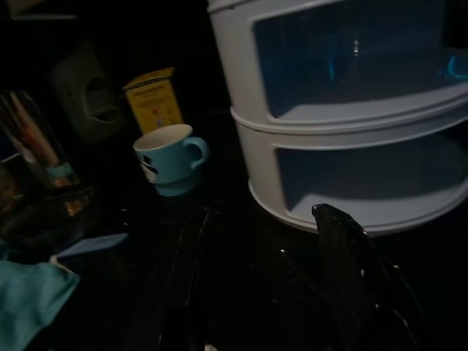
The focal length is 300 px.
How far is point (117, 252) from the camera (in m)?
0.34
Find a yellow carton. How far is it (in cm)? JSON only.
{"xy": [153, 99], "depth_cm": 44.5}
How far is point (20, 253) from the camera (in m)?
0.37
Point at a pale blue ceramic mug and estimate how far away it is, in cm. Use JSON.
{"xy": [170, 156], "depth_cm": 39.0}
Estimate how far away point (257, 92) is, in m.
0.24
